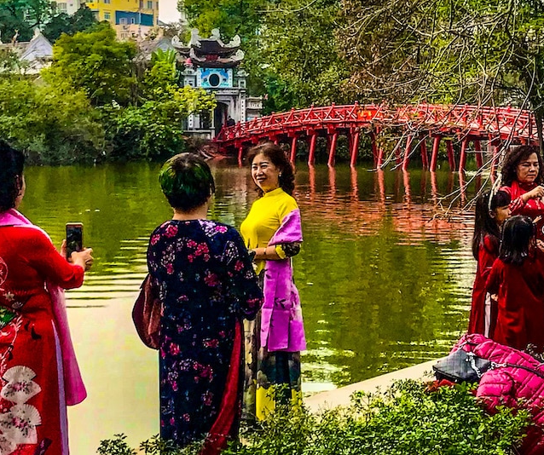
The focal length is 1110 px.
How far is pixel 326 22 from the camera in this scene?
1118 inches

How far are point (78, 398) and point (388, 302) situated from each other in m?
6.92

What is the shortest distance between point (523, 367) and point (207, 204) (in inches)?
53.5

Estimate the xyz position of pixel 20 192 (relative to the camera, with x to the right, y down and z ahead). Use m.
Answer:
(-0.82, -0.12, 3.67)

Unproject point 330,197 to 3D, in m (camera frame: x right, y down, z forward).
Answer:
(1.25, -0.65, 23.80)

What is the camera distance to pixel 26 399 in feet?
11.8

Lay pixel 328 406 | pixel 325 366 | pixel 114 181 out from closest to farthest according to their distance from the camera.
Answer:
pixel 328 406 < pixel 325 366 < pixel 114 181

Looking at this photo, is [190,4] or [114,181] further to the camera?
[190,4]

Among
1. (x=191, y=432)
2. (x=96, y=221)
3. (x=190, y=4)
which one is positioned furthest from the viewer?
(x=190, y=4)

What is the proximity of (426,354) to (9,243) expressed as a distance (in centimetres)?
505

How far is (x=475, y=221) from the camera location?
229 inches

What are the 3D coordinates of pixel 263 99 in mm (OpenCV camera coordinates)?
(-332, -5313, 46087)

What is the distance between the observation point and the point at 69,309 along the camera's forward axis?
10.6 m

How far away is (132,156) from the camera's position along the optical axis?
39.2 metres

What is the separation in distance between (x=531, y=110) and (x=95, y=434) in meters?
3.62

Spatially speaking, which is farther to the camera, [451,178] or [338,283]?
[451,178]

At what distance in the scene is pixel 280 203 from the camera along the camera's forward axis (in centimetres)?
517

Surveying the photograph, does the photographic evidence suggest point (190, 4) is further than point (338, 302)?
Yes

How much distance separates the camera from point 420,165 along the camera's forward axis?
117 feet

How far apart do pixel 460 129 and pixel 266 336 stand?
11.7ft

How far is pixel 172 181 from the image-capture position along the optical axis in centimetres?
370

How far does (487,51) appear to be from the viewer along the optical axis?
691cm

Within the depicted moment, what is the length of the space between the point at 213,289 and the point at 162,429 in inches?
19.9
